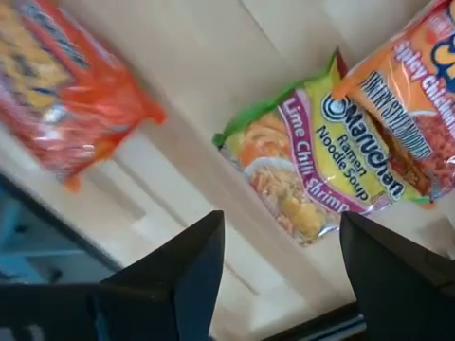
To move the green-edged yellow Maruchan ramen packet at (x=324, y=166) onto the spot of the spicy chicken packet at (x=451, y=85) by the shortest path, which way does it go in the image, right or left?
right
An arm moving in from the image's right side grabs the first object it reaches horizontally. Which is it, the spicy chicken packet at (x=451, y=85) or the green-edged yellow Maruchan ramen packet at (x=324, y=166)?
the spicy chicken packet
